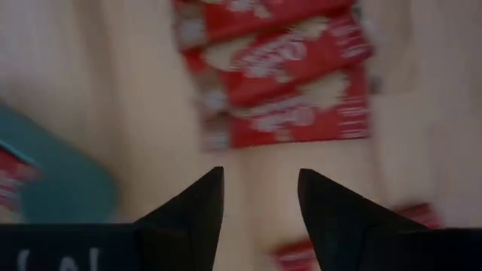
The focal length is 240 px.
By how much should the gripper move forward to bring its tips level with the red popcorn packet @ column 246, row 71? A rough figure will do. Roughly 118 mm
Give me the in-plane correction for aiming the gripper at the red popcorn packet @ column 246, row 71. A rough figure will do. 7 mm left, then 38 mm up
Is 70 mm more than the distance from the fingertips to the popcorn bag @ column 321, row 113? No
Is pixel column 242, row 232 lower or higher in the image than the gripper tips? Lower
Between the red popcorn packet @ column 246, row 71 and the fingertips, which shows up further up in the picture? The red popcorn packet @ column 246, row 71
